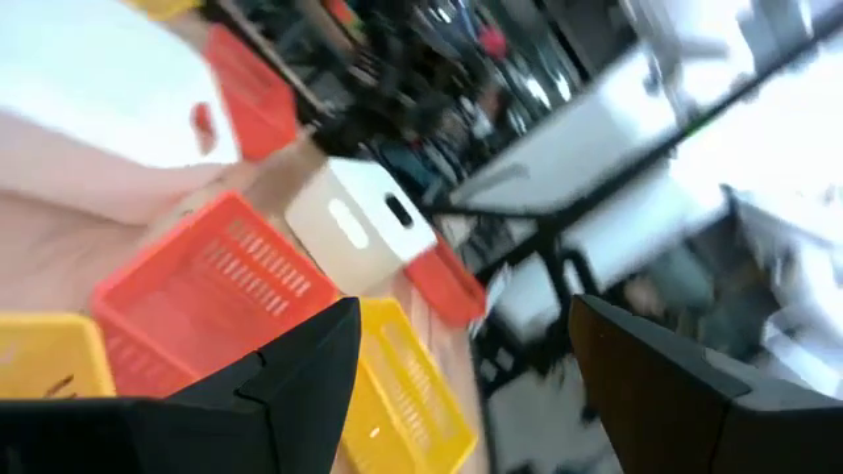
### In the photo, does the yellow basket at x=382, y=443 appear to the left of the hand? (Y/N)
Y.

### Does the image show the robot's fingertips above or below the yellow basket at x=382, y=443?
Above.

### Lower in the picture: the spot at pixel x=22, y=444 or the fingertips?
The spot at pixel x=22, y=444.

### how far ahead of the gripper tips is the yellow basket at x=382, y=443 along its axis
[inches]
Around 5.4 in.

